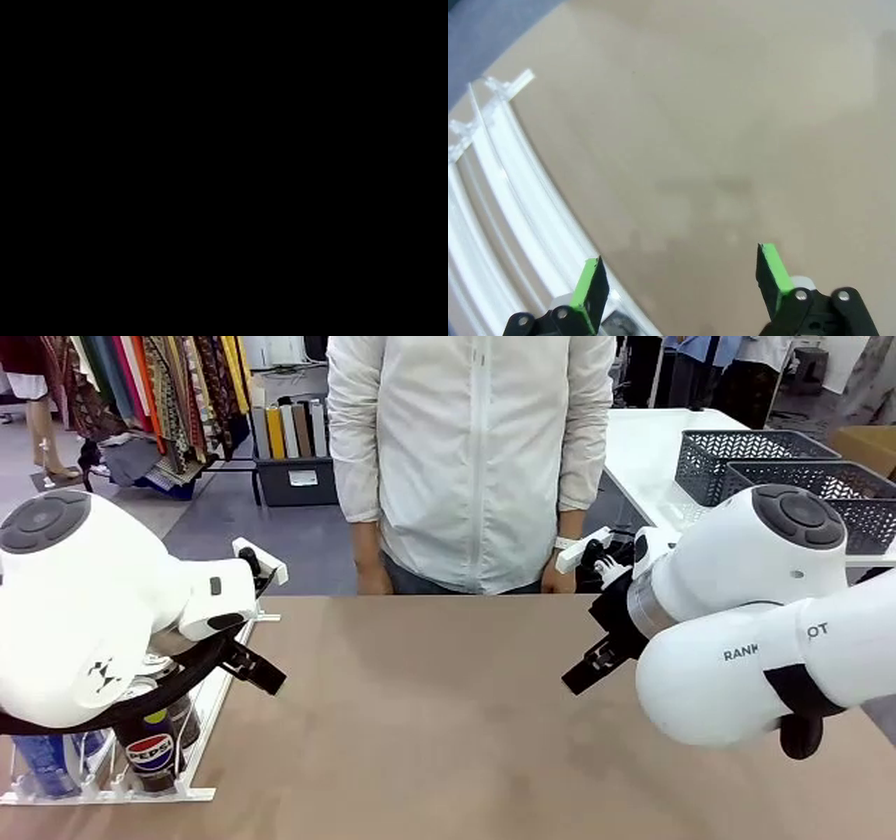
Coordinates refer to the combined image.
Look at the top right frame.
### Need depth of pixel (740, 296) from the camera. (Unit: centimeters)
22.6 centimeters

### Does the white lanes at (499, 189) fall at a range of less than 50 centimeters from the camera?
yes

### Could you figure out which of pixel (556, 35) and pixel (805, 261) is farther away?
pixel (556, 35)

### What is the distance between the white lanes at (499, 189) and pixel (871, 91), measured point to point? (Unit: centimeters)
41.1 centimeters

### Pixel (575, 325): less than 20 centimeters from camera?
yes

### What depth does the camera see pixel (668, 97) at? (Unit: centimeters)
25.9 centimeters

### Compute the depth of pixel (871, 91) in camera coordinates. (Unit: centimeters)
23.4 centimeters

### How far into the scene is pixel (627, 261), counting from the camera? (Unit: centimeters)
24.3 centimeters

